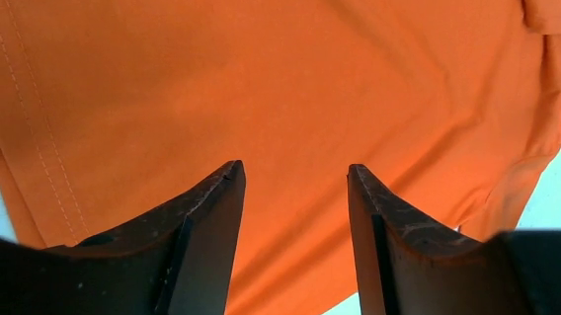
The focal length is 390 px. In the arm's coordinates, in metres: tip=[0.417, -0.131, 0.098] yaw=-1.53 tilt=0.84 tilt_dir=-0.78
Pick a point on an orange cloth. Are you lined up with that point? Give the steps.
Orange cloth: pixel (183, 38)
Spot straight below the gripper: (209, 122)
Gap right in the picture ≈ -0.010 m
Gap up in the picture ≈ 0.045 m
Picture right, in the arm's axes = (cos(yaw), sin(yaw)) = (cos(-1.53), sin(-1.53)) = (0.041, -0.999)
Picture up, in the arm's axes = (-sin(yaw), cos(yaw)) = (0.999, 0.041)
Move = gap right × picture right + gap up × picture up = -0.010 × (0.041, -0.999) + 0.045 × (0.999, 0.041) = (0.045, 0.012) m
Goal = tip + move = (0.417, -0.131) + (0.045, 0.012) = (0.462, -0.119) m
Length of the move = √(0.045² + 0.012²) = 0.047 m
Lined up (within 0.02 m)? 0.047 ≥ 0.02, so no
